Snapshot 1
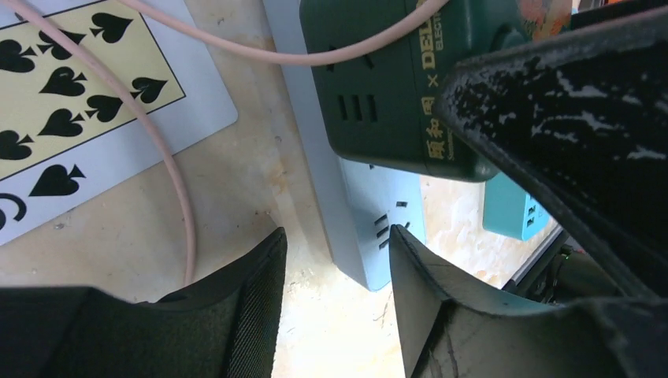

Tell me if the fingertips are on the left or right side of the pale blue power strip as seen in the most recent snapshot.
left

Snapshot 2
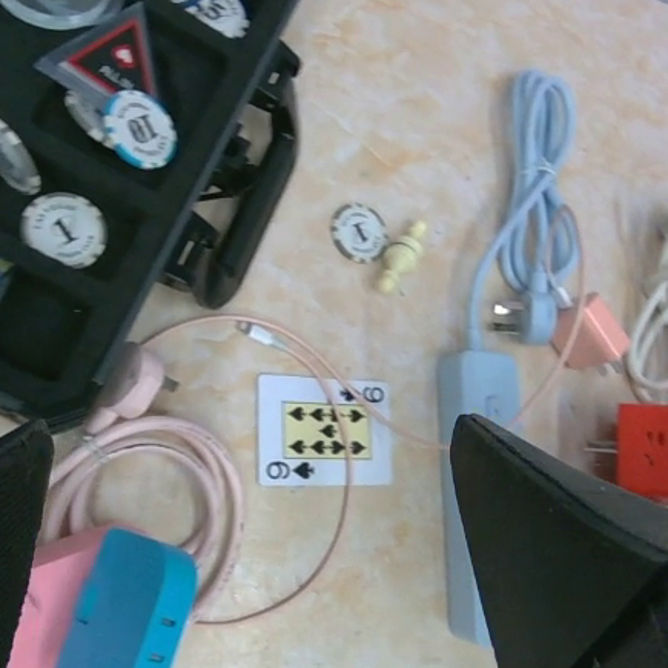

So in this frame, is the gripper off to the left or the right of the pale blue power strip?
right

